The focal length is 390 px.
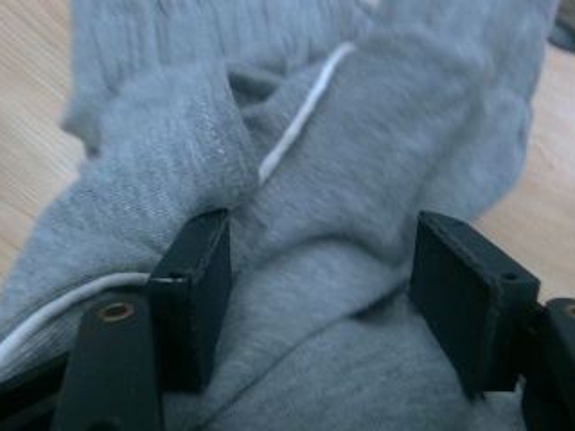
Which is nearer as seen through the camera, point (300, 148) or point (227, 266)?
point (227, 266)

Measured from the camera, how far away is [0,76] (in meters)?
0.182

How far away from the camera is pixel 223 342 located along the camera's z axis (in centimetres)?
8.9

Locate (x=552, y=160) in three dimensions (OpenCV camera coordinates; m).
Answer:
(0.129, -0.027, 0.188)

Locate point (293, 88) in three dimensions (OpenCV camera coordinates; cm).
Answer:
(0.2, -4.3, 13.3)

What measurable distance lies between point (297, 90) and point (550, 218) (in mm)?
133

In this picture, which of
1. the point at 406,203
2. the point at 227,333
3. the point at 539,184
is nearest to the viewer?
the point at 227,333

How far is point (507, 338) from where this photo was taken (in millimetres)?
71

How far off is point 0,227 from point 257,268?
12.1 cm

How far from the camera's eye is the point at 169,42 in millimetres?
137

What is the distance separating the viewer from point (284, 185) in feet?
0.365

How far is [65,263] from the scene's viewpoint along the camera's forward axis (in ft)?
0.273

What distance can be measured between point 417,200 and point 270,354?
0.067 meters

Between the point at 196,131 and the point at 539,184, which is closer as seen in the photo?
the point at 196,131

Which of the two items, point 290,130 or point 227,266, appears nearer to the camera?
point 227,266

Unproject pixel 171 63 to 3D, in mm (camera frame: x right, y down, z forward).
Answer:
(-40, -52, 134)

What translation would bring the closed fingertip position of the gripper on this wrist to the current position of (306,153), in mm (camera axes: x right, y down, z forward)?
(-3, -25, 6)

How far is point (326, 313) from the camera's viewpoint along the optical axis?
97 millimetres

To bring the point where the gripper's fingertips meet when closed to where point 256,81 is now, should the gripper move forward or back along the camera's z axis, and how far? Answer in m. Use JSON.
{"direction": "forward", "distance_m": 0.027}

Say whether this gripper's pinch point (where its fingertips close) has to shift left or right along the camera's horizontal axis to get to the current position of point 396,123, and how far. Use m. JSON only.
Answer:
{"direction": "right", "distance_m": 0.026}

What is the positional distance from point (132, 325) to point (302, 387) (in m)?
0.041

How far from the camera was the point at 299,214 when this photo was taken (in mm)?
109

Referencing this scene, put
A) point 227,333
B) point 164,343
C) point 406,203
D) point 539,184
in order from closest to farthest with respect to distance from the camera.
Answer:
point 164,343 → point 227,333 → point 406,203 → point 539,184

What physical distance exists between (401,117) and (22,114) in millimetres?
165

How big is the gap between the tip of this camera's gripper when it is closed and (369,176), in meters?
0.024

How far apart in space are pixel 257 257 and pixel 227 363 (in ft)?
0.095

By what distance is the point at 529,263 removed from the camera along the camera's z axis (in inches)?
6.66
